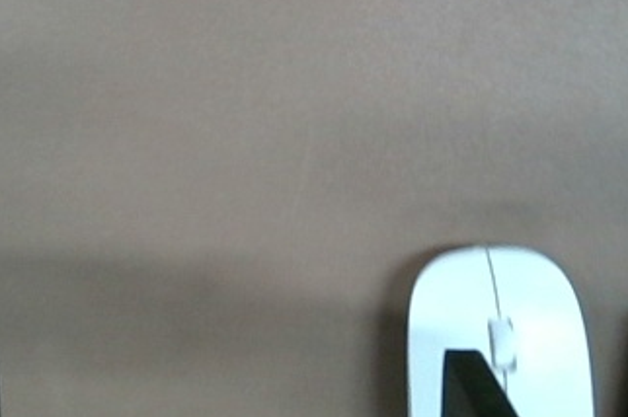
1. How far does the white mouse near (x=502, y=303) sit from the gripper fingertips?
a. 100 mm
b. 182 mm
a.
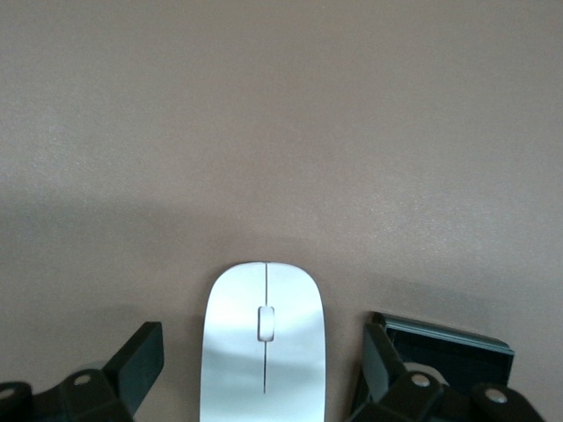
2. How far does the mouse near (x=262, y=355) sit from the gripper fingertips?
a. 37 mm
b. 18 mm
b.
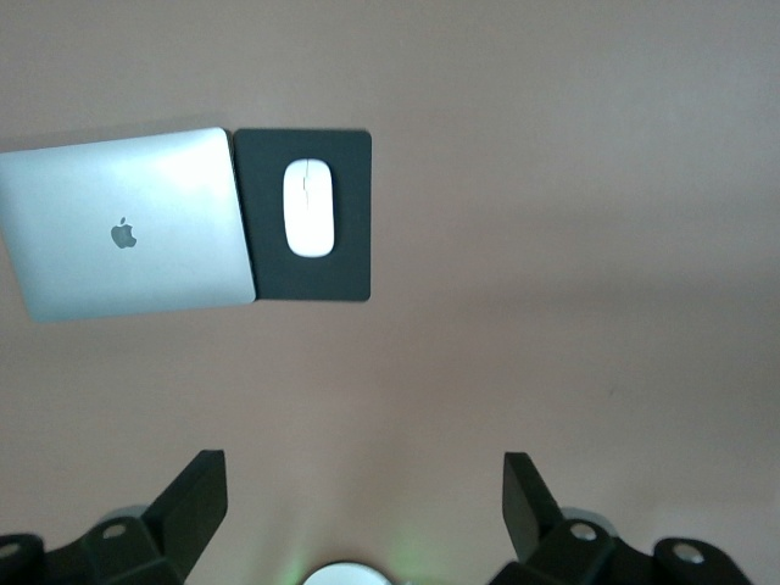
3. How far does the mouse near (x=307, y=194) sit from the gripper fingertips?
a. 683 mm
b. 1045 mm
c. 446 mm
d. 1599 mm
c.
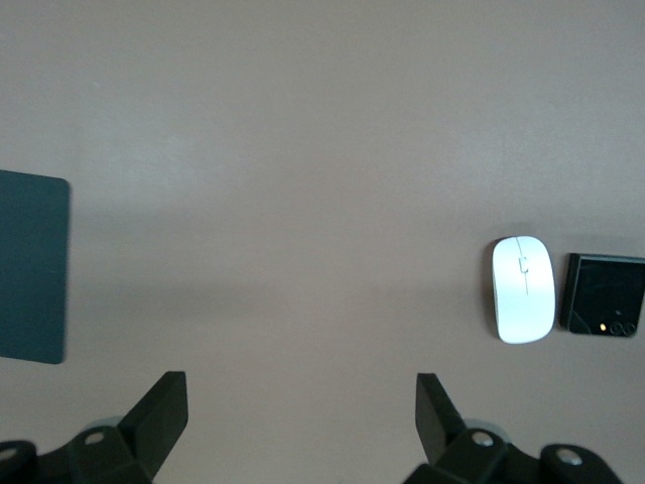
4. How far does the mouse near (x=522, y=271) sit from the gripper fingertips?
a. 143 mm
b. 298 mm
b.
